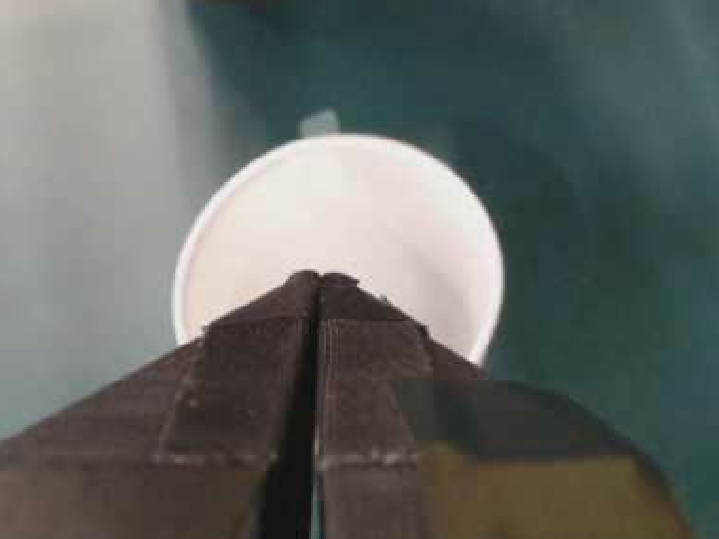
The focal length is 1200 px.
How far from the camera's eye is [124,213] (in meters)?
0.39

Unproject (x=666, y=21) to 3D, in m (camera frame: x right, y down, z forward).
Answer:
(0.098, -0.079, 0.380)

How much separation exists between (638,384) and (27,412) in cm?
18.2

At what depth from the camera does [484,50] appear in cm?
38.8

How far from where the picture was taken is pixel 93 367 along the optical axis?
364 mm

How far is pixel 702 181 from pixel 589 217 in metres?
0.04

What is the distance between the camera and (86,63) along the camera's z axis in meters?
0.42

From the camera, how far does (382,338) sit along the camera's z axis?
0.10m

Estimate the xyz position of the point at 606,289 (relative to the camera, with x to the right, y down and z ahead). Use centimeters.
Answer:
(7.1, 0.6, 34.3)

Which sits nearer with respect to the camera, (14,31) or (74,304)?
(74,304)

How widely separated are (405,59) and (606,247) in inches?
3.76

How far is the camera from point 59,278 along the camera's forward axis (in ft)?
1.25

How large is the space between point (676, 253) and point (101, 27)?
216 millimetres

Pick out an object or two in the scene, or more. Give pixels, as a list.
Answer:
- cup (338, 211)

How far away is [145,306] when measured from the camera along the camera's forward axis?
1.215ft

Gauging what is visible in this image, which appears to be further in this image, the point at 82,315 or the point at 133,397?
the point at 82,315

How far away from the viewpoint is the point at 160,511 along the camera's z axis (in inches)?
2.51

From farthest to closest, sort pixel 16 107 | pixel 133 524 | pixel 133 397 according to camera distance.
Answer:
pixel 16 107 → pixel 133 397 → pixel 133 524
